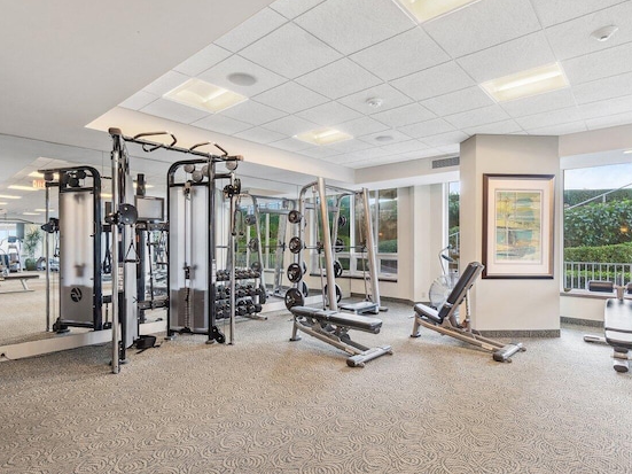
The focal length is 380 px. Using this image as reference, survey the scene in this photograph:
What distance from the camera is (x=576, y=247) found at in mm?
6299

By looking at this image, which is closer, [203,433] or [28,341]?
[203,433]

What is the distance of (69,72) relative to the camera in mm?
2805

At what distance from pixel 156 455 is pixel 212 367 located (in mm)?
1615

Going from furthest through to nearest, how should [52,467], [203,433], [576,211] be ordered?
[576,211] > [203,433] > [52,467]

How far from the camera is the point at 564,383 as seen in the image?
3.46m

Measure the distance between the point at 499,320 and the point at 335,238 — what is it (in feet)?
9.99

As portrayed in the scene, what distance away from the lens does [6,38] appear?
2322 millimetres

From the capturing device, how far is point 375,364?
4.03 meters

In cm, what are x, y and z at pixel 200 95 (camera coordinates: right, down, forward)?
(-130, -158, 423)

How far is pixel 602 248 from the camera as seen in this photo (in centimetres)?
605

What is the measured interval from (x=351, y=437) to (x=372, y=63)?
2964 mm

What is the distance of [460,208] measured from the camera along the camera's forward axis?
557 centimetres

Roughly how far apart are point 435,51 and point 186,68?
214 centimetres

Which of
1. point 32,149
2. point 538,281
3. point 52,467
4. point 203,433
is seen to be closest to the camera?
point 52,467

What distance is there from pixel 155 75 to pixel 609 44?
11.5 ft

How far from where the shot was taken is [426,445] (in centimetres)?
238

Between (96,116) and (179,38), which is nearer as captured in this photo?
(179,38)

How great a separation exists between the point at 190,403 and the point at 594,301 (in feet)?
19.9

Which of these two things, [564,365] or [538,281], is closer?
[564,365]

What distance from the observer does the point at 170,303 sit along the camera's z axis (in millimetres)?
5002

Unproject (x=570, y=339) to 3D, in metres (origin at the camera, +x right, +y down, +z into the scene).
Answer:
(3.45, 1.39, 5.07)

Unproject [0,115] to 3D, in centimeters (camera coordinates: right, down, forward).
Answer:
(-300, -115, 358)
